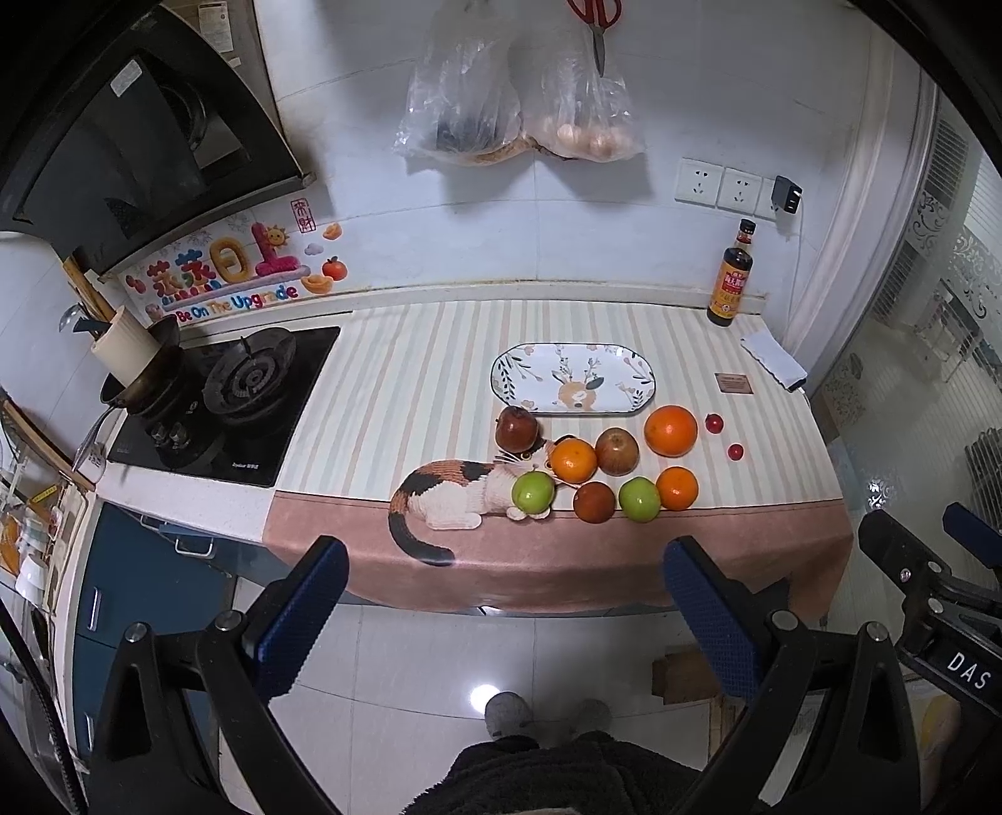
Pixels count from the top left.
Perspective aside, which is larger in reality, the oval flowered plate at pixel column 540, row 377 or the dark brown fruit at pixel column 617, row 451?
The oval flowered plate.
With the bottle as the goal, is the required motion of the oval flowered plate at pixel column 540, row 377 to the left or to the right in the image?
Right.
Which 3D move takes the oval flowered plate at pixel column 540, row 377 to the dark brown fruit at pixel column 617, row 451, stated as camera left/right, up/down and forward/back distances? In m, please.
Right 0.092 m, down 0.118 m and back 0.148 m.
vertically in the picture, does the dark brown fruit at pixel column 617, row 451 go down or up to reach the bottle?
Up.
